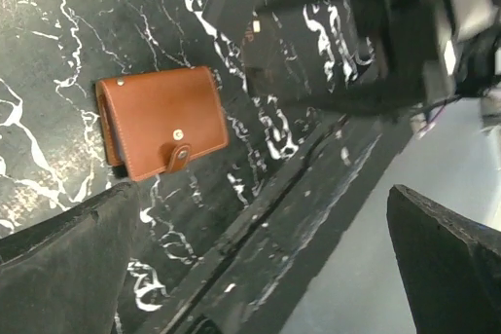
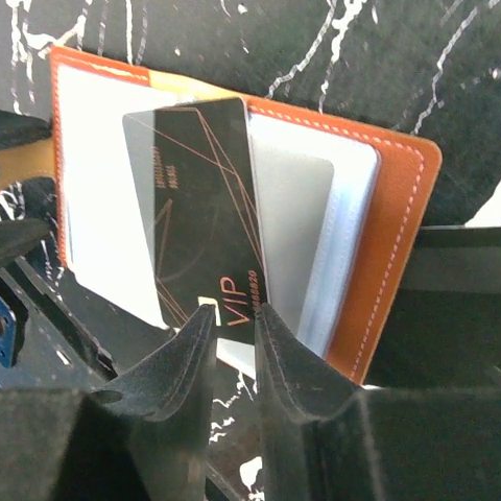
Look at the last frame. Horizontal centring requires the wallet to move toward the left.
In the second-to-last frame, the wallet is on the left.
